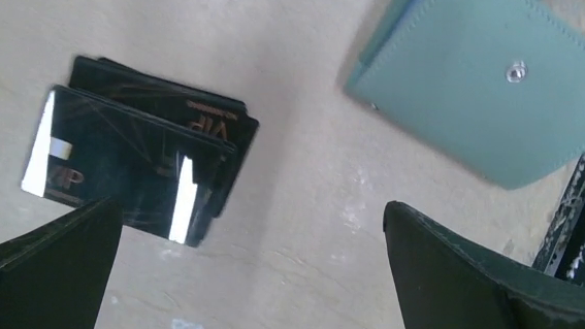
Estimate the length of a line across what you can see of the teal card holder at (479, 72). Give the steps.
True size ≈ 8.1 cm
Edge pixels: (450, 157), (545, 7)
Size in pixels = √((545 − 450)² + (157 − 7)²) = 178 px
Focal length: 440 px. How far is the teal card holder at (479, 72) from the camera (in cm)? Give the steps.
Depth = focal length × true size / size in pixels = 440 × 8.1 / 178 = 20.0 cm
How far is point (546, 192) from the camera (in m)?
0.246
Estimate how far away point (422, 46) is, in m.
0.194
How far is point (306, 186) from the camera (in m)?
0.233
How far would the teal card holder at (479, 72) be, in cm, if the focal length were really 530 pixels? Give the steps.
Depth = focal length × true size / size in pixels = 530 × 8.1 / 178 = 24.1 cm
